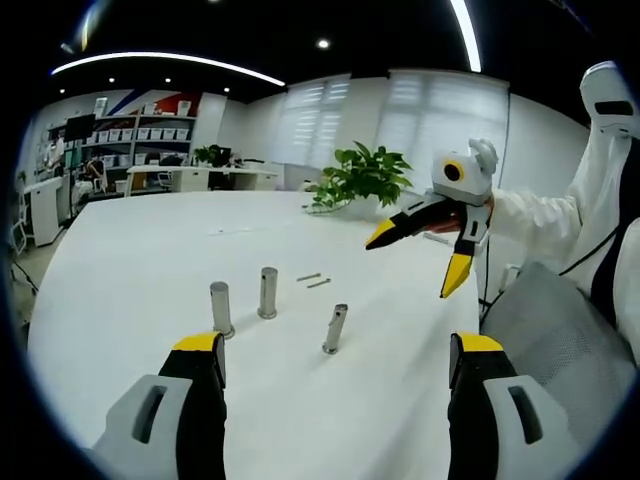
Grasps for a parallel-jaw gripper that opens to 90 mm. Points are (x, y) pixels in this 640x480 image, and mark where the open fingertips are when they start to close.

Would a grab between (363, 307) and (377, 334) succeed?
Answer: No

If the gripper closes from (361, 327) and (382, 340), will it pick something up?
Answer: No

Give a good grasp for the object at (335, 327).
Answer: [[331, 314], [340, 346]]

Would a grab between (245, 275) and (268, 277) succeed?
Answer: No

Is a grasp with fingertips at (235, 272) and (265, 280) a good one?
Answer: No

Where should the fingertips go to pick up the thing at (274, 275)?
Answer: [[251, 290], [284, 293]]

